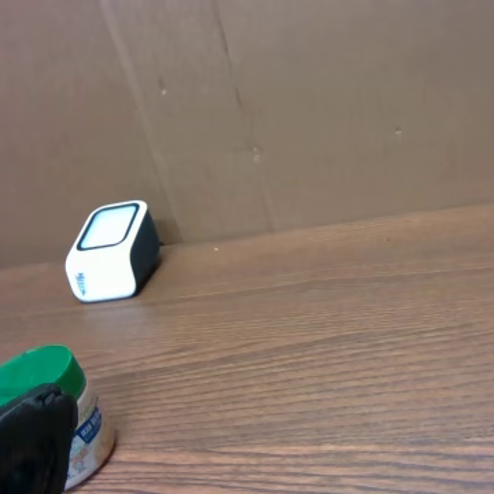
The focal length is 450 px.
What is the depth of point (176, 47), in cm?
56.5
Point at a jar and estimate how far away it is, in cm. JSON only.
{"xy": [47, 364], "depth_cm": 31.1}
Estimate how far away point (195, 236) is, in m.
0.687
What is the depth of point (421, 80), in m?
0.541
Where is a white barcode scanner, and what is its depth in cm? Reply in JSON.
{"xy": [113, 258], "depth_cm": 54.3}
